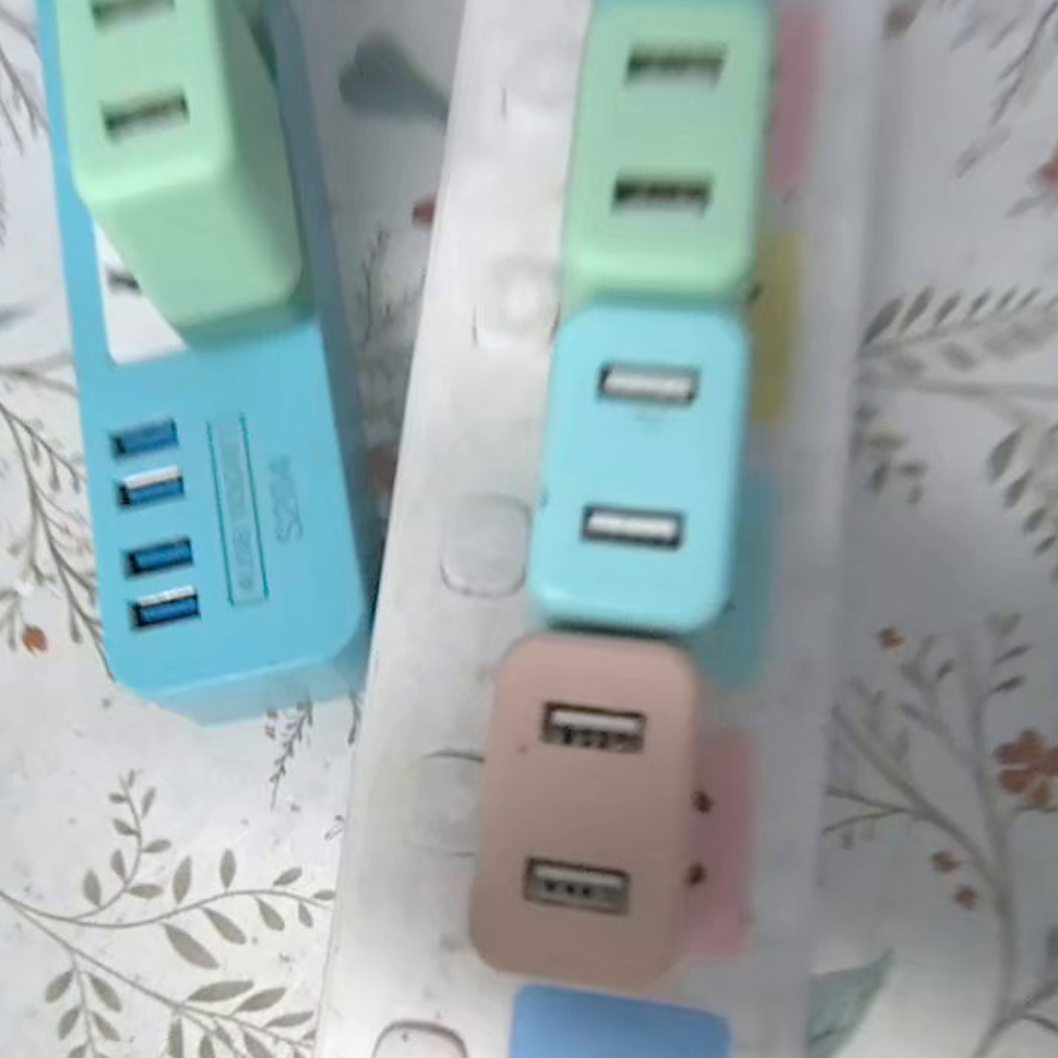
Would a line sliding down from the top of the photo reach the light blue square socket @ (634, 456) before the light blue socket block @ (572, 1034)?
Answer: yes
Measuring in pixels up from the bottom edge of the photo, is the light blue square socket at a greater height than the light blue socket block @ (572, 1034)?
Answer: yes
